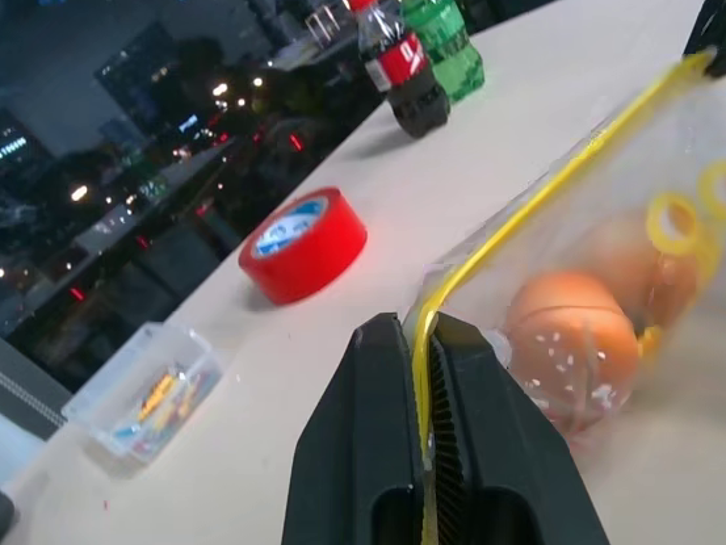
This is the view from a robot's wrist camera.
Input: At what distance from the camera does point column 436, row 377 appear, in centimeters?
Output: Roughly 7.8 centimeters from the viewpoint.
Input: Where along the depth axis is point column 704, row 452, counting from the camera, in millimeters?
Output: Depth: 163 millimeters.
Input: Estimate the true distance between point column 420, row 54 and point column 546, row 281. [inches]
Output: Best guess: 17.1 inches.
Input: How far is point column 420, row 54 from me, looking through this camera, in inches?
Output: Somewhere near 20.6 inches.
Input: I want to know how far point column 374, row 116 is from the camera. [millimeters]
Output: I'd say 745 millimeters.
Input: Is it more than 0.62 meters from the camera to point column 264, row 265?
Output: Nope
